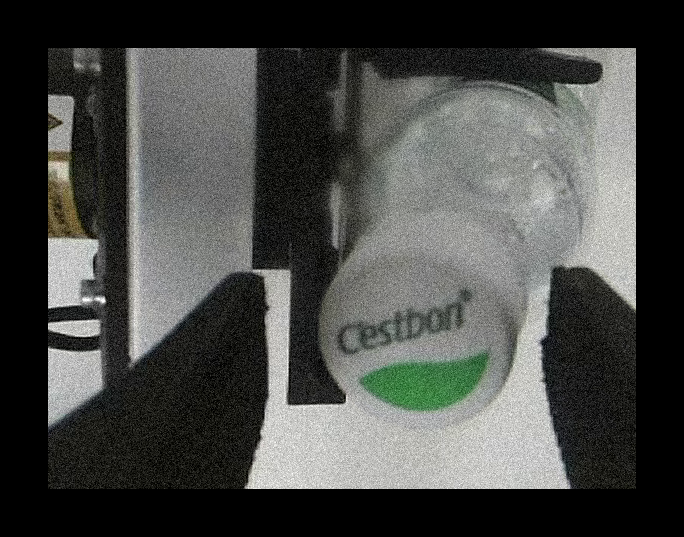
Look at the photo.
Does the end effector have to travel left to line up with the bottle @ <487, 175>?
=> nope
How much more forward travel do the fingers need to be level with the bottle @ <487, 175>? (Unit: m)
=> approx. 0.047 meters
